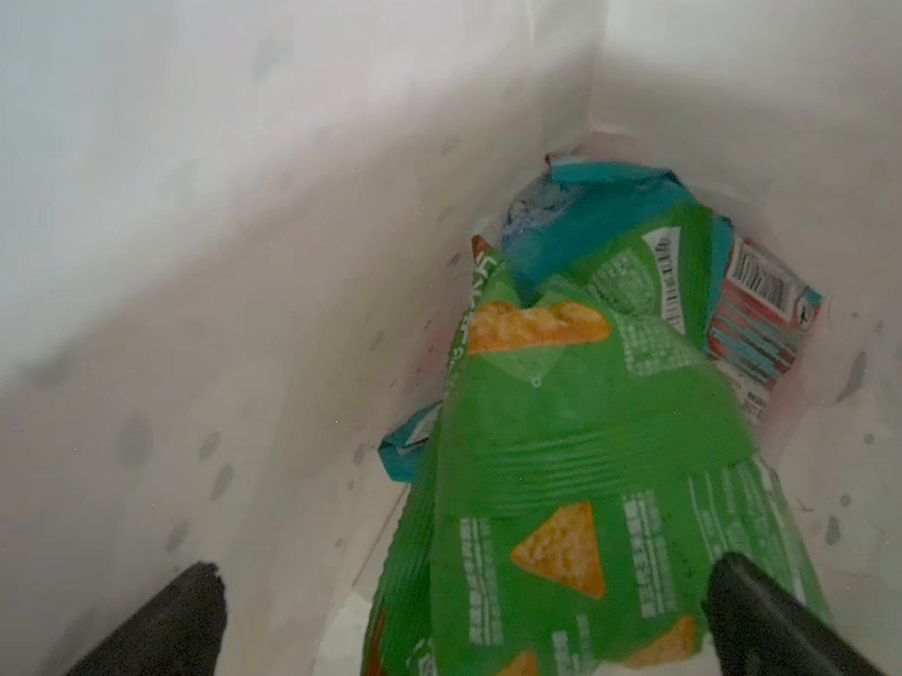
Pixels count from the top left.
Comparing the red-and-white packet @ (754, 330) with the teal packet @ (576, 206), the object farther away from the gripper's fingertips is the red-and-white packet.
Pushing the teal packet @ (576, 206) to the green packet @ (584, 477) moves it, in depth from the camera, closer
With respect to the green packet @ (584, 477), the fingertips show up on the left side of the frame.
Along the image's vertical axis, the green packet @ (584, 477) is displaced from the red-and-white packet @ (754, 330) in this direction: down.
